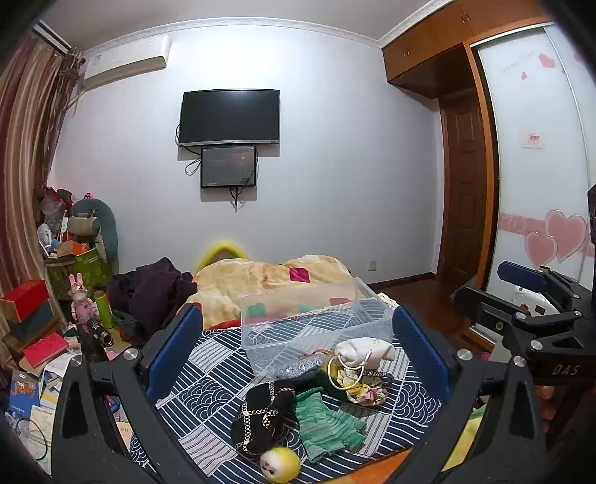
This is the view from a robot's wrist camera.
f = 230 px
- estimated depth of the spot at pixel 399,276: 2.1 m
- depth of the spot at pixel 246,85: 1.4 m
- the spot at pixel 171,70 observed depth: 1.2 m
- Distance (the spot at pixel 399,276, the spot at pixel 193,94): 2.4 m
